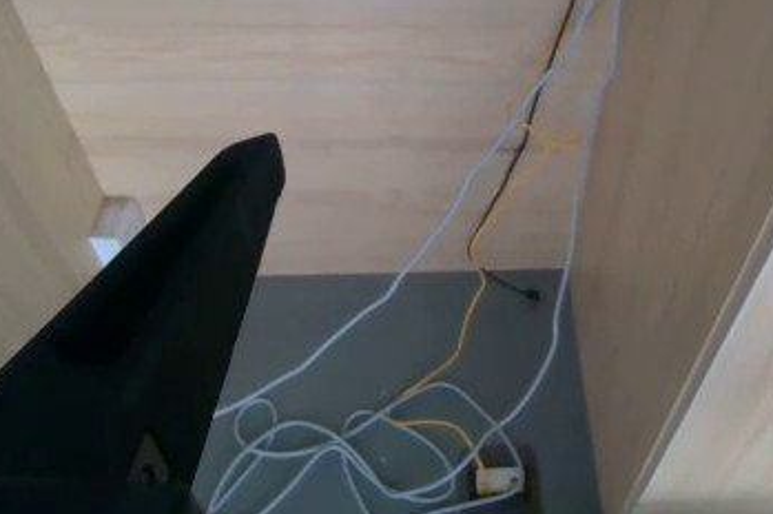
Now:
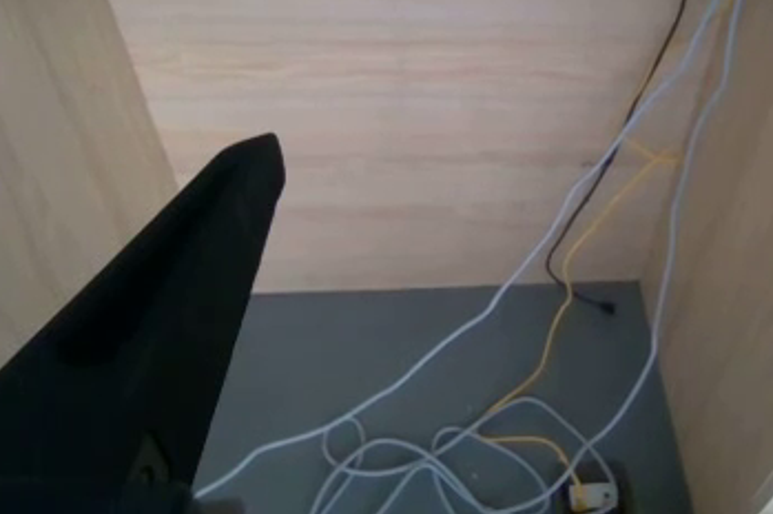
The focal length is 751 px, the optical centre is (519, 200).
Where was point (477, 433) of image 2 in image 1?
[388, 416]
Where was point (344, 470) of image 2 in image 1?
[252, 451]
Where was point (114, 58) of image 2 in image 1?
[5, 37]
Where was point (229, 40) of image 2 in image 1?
[124, 21]
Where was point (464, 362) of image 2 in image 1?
[382, 346]
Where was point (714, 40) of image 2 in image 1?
[609, 24]
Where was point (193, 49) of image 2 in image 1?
[90, 29]
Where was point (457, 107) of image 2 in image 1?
[361, 90]
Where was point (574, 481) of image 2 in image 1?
[479, 465]
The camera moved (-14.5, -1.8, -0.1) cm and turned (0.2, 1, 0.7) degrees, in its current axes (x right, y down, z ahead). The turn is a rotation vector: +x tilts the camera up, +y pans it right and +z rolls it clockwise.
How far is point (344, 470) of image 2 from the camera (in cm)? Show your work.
Match in image 1: (252, 451)
Lens distortion: small
Corrected for the turn = (252, 451) rotated by (-0.2, -1, -0.7) degrees = (240, 459)
Disparity in x = 240 - 344 = -104 px
Pixels from centre = 240 - 519 = -279 px
Depth = (focal length * move right - pixels from centre * move ahead) / disparity = (751 * (-14.5) - (-279) * (-0.1)) / (-104) = (-10889.5 - 27.9) / (-104) = -10917.4 / (-104) = 105.0 cm
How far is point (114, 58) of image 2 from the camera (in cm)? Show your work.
Match in image 1: (5, 37)
Lens distortion: small
Corrected for the turn = (5, 37) rotated by (-0.2, -1, -0.7) degrees = (-16, 44)
Disparity in x = -16 - 114 = -130 px
Pixels from centre = -16 - 519 = -535 px
Depth = (focal length * move right - pixels from centre * move ahead) / disparity = (751 * (-14.5) - (-535) * (-0.1)) / (-130) = (-10889.5 - 53.5) / (-130) = -10943 / (-130) = 84.2 cm
